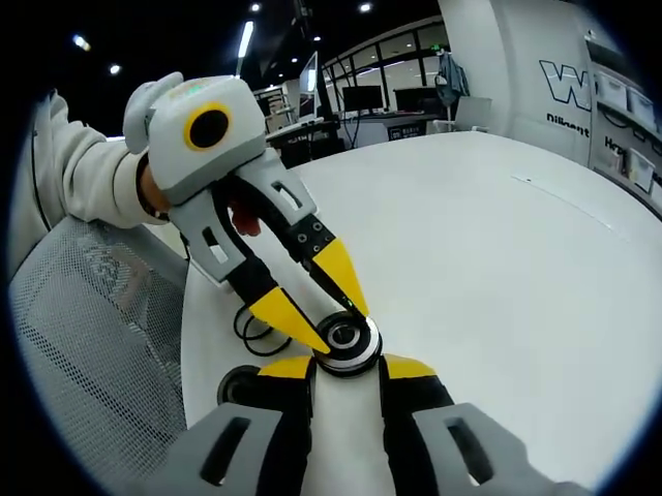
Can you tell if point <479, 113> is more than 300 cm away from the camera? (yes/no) no
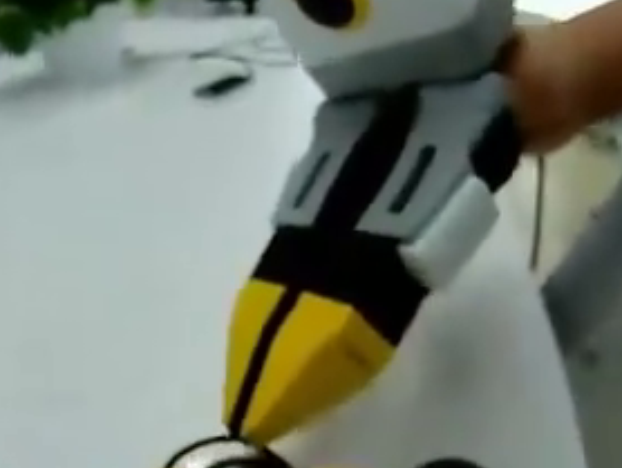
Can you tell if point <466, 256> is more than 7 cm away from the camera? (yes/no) yes
